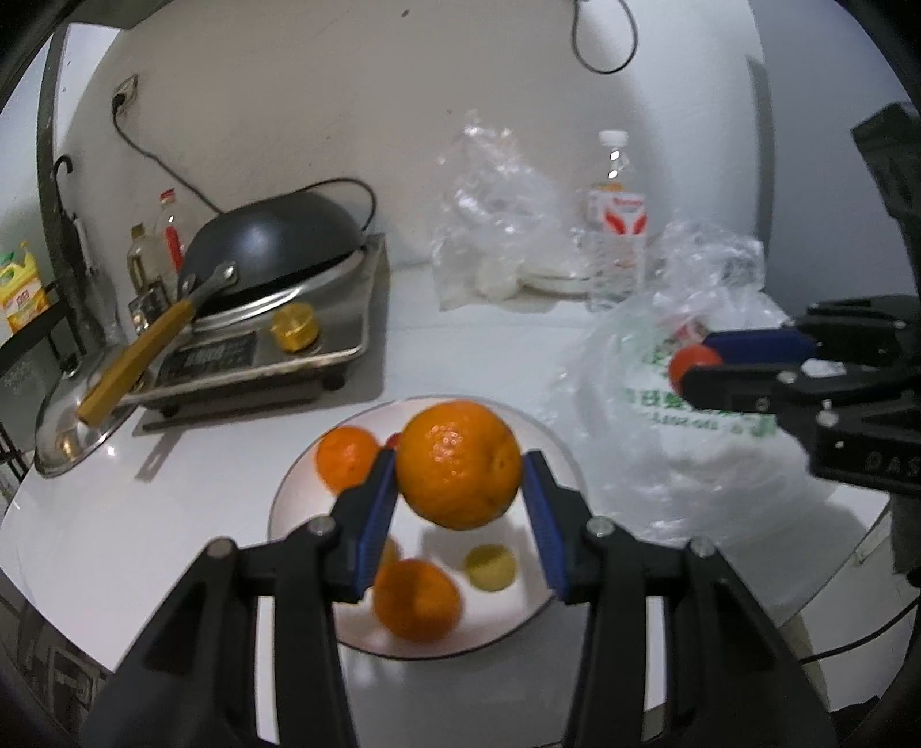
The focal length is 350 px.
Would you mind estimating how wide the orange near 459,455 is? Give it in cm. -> Approximately 4.0 centimetres
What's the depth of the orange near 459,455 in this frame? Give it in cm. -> Approximately 10.1 centimetres
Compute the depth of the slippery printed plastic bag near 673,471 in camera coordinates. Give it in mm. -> Approximately 203 millimetres
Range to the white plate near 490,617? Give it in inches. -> Approximately 5.4 inches
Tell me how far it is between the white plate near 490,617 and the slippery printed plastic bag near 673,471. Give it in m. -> Approximately 0.155 metres
